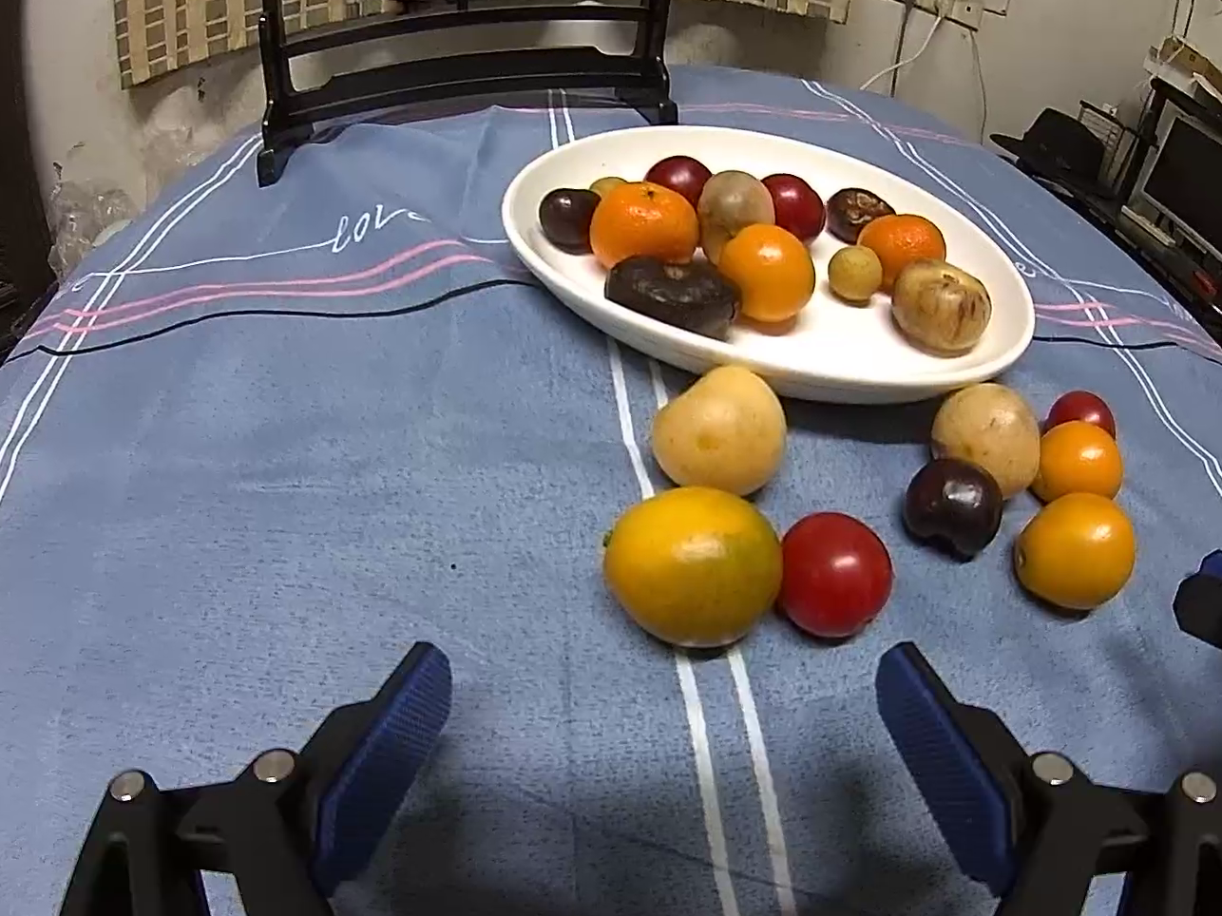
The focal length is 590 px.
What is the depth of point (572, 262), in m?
0.245
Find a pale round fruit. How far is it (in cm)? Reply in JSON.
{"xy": [720, 429], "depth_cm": 15.4}
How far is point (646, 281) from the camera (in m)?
0.194
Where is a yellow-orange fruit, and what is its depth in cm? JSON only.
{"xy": [692, 566], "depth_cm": 12.5}
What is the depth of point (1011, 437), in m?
0.168
